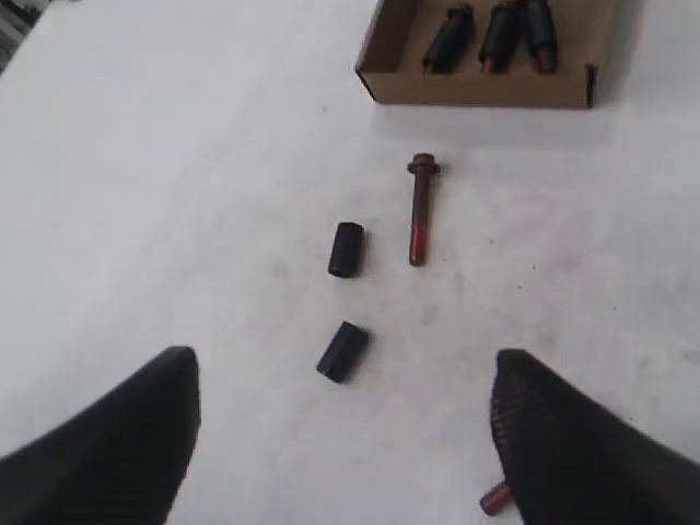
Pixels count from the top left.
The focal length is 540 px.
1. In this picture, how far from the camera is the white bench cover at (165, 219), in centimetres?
44.0 centimetres
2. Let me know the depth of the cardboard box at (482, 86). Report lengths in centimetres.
34.6 centimetres
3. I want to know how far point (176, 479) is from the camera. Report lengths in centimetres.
10.7 centimetres
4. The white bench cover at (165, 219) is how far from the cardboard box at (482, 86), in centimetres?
26.6 centimetres
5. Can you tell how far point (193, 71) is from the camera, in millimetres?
510 millimetres
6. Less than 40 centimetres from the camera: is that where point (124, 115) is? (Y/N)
N
